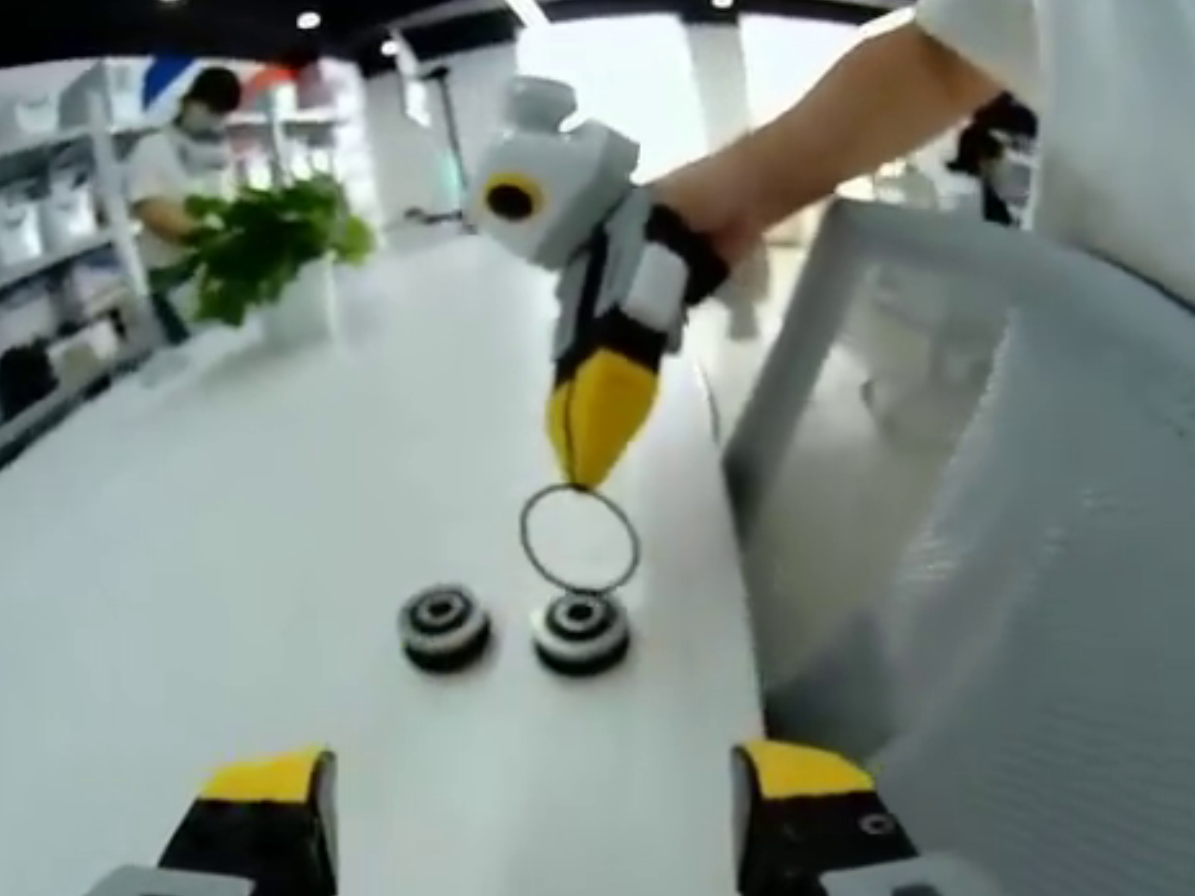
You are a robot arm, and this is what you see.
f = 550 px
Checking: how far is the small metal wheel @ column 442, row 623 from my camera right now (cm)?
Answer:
23.7 centimeters.
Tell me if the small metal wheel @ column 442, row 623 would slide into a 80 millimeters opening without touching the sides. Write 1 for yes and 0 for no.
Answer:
1
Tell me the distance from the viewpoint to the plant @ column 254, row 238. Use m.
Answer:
0.696 meters.
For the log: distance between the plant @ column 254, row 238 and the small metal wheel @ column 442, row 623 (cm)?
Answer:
73.9 centimeters.
